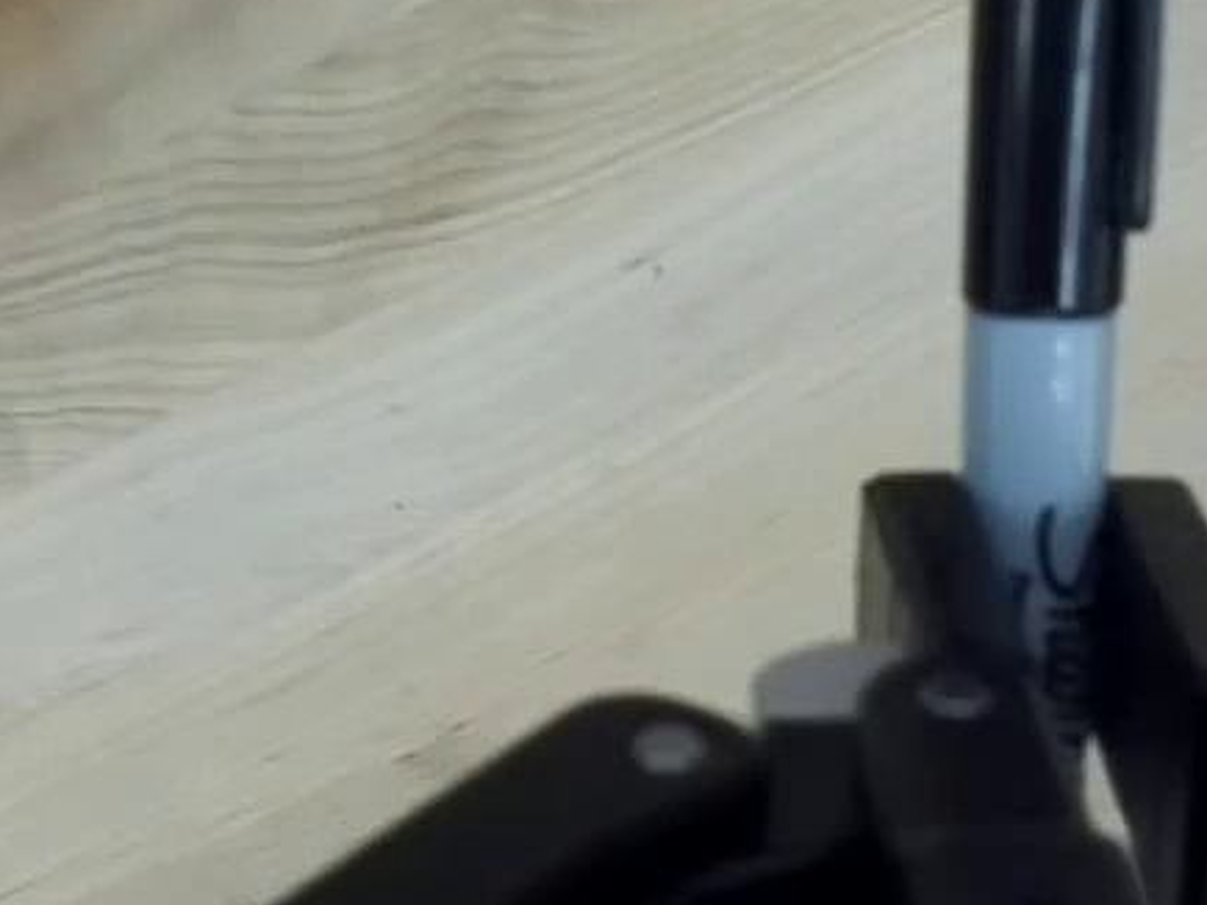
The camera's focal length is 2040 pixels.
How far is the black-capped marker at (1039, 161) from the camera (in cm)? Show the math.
True size ≈ 1.4 cm
Edge pixels: (971, 159), (1156, 167)
Size in pixels = √((1156 − 971)² + (167 − 159)²) = 185 px
Distance from the camera = focal length × true size / size in pixels = 2040 × 1.4 / 185 = 15.4 cm
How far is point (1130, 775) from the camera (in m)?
0.16
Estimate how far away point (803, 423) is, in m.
0.36
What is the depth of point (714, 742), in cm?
12.3
